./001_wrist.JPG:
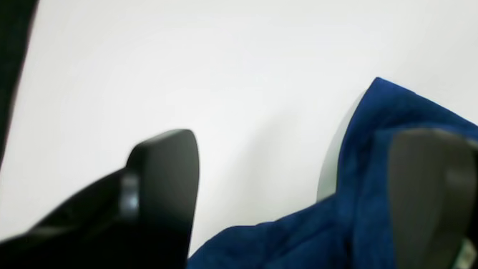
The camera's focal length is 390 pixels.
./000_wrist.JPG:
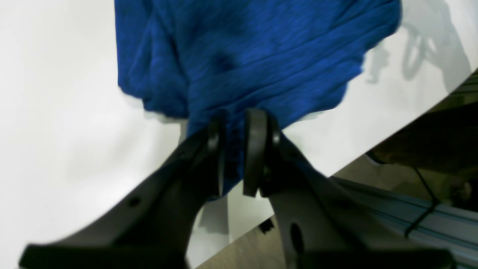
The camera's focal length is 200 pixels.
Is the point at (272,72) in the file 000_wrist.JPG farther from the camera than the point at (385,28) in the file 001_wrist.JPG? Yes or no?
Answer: no
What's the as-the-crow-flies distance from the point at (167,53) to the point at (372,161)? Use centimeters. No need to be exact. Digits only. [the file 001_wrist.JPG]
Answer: 12
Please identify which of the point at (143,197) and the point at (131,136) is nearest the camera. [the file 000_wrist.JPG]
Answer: point at (143,197)
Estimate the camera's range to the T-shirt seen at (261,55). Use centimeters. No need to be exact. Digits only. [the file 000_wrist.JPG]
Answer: 15
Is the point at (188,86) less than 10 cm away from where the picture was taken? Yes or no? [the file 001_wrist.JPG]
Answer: no
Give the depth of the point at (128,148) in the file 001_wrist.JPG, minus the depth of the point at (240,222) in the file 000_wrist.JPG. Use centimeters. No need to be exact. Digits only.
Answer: 4
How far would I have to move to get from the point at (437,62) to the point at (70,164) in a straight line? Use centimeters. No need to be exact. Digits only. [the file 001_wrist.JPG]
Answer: 19
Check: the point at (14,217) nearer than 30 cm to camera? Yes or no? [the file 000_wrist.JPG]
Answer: yes
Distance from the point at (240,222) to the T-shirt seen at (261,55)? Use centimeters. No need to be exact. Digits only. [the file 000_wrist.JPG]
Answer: 13
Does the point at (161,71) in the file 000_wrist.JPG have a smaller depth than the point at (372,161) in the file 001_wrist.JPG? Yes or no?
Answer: yes
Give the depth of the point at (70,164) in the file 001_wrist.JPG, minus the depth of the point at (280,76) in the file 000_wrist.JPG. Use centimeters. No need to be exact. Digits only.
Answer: 6
